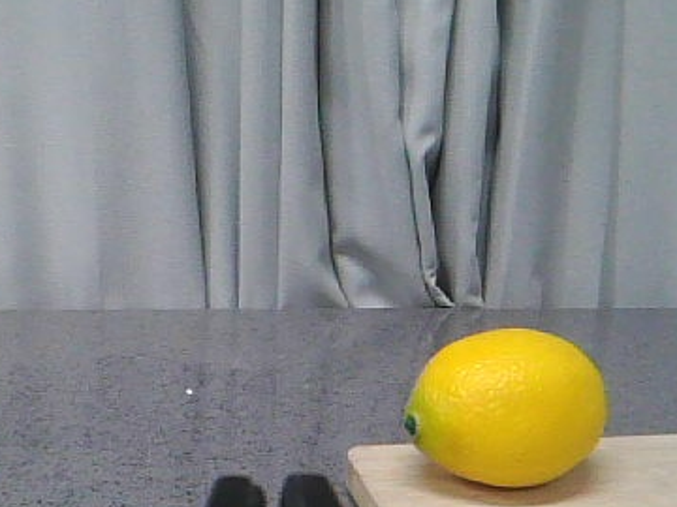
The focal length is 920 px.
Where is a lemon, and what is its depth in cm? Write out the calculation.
Pixel: (506, 408)
Edges: (417, 382), (602, 432)
Apparent size = √((602 − 417)² + (432 − 382)²) = 192 px
Actual size ≈ 7.8 cm
Depth = focal length × actual size ÷ apparent size = 920 × 7.8 ÷ 192 = 37.4 cm
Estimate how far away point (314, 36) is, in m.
0.715
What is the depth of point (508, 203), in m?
0.759
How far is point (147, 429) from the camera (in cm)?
49.9
